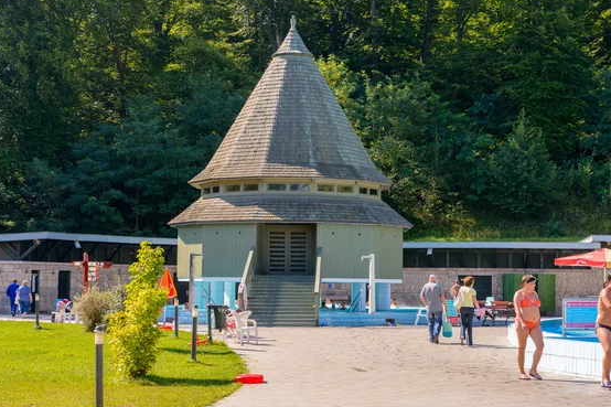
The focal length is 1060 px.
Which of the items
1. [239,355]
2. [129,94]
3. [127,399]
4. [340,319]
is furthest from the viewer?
[129,94]

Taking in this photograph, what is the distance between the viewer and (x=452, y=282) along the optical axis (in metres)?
43.9

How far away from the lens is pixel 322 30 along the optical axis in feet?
216

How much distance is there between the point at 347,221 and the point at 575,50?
2598 centimetres

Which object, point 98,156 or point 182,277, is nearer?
point 182,277

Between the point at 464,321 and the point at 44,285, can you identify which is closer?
the point at 464,321

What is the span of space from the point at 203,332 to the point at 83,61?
37.5 metres

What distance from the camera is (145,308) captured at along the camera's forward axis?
16517 mm

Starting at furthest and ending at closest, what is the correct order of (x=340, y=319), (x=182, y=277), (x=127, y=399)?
(x=182, y=277) > (x=340, y=319) > (x=127, y=399)

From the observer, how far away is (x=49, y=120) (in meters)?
55.5

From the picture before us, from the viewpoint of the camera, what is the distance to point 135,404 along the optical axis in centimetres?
1407

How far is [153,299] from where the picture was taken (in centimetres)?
1680

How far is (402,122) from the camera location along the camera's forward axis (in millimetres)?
54560

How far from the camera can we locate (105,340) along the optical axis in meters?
23.4

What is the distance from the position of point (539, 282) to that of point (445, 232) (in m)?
11.0

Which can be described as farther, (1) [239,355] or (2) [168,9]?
(2) [168,9]

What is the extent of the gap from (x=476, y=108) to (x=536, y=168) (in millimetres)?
8003

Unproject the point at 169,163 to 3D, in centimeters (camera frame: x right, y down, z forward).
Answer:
(-666, -194, 5207)

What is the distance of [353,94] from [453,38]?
9.84 meters

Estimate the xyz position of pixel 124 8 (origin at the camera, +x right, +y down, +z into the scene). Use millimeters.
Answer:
(-10250, -11029, 60173)

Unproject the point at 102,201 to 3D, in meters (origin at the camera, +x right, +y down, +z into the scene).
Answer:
(-9.74, -0.11, 50.98)

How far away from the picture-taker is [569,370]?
1809cm

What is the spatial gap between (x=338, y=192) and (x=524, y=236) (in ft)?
55.5
